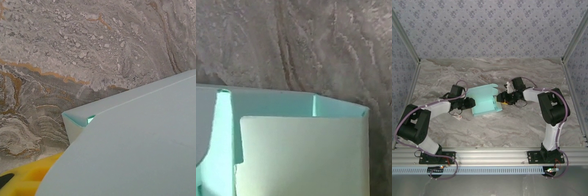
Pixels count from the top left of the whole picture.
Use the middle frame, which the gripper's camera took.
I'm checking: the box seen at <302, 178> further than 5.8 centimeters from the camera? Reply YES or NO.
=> YES
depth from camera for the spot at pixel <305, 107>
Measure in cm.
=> 11.9 centimeters
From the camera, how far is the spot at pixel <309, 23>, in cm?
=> 12.3 centimeters
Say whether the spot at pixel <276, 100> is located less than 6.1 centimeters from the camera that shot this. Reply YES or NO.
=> NO
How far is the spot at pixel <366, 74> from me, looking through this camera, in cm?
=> 10.1 centimeters
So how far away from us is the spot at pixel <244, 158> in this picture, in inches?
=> 3.9 inches
